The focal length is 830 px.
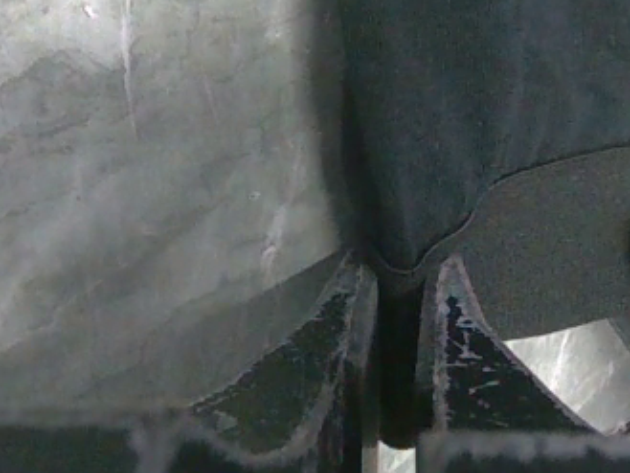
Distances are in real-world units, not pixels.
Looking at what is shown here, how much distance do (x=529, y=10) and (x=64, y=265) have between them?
9.2 centimetres

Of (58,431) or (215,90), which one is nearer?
(58,431)

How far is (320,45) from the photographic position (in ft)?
0.435

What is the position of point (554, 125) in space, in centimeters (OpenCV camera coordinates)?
(4.9, -2.3, 16.3)

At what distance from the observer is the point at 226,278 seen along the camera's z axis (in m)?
0.139

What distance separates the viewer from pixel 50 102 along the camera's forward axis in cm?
11.4

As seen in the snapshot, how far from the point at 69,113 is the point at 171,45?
0.66 inches

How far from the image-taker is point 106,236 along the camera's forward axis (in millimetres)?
125

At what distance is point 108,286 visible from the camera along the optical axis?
0.128 metres

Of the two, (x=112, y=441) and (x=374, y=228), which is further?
(x=374, y=228)

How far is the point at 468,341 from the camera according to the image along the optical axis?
0.324ft

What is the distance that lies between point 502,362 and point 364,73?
6.1cm

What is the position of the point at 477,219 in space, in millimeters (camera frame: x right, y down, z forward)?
(32, -3, 159)

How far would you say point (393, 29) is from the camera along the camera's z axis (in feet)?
0.437

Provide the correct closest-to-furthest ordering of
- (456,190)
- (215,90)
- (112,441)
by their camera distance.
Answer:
(112,441), (215,90), (456,190)

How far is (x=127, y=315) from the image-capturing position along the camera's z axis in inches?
5.18

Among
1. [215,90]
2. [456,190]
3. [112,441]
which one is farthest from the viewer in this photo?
[456,190]

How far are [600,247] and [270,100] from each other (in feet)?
0.291

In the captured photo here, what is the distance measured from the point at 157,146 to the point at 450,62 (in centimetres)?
5.2

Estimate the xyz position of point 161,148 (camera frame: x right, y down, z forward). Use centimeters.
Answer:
(-2.2, -1.3, 12.5)

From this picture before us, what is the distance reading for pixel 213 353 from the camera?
0.143 meters

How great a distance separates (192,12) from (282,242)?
42mm

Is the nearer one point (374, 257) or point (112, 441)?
point (112, 441)
